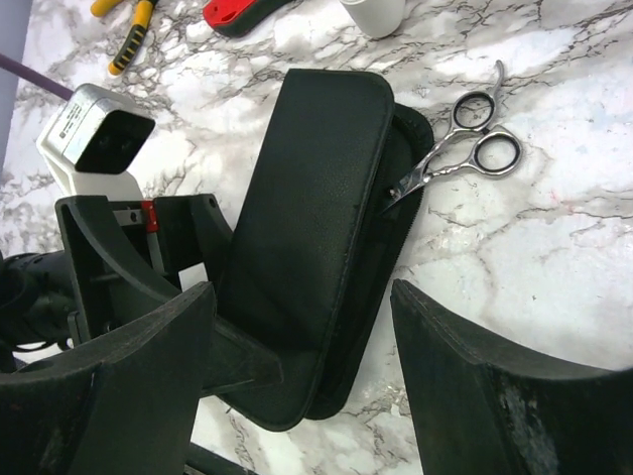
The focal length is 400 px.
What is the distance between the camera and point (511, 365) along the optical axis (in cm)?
6.8

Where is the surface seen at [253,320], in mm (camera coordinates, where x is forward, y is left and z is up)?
(241, 38, -50)

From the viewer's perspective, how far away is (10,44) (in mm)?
616

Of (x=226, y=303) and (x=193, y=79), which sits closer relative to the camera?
(x=226, y=303)

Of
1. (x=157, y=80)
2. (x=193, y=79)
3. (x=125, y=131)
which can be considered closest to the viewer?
(x=125, y=131)

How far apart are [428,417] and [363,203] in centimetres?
12.9

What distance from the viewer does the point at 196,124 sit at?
36.6 cm

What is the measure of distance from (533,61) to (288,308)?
0.655 feet

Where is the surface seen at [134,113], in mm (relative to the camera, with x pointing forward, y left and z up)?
(220, 101, 69)

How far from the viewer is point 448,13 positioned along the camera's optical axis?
254 millimetres

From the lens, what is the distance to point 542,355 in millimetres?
76

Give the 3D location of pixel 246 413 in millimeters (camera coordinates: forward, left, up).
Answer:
(248, 44, -111)

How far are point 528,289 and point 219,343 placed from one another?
163mm

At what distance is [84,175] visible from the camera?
21.3 cm

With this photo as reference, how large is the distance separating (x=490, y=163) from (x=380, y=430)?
17.4 centimetres

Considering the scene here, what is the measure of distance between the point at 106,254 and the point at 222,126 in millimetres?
206

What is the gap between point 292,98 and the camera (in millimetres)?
247

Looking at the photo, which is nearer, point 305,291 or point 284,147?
point 305,291

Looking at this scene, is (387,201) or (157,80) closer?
(387,201)

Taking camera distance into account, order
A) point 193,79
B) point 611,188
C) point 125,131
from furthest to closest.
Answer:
point 193,79
point 125,131
point 611,188

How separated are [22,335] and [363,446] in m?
0.217

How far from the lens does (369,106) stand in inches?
8.53

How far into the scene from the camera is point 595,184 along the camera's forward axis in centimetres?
20.2
